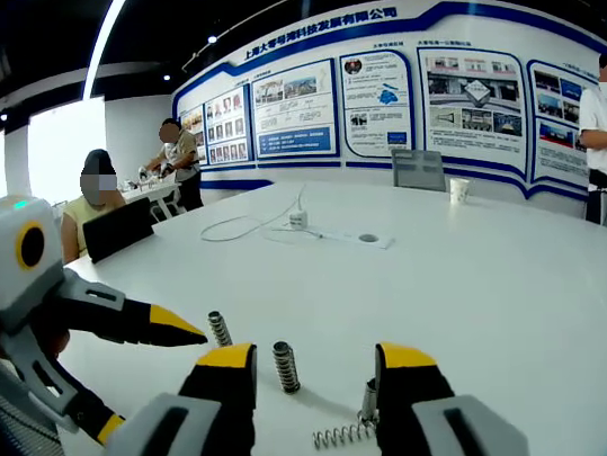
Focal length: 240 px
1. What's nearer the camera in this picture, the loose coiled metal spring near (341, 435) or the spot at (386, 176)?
the loose coiled metal spring near (341, 435)
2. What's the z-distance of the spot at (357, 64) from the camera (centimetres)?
183.0 cm
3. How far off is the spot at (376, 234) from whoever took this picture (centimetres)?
48.5 cm
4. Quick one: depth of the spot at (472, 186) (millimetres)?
1648 mm
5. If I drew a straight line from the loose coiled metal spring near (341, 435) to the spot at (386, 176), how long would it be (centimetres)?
222.0 cm
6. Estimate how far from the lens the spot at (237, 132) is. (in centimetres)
303.4 cm
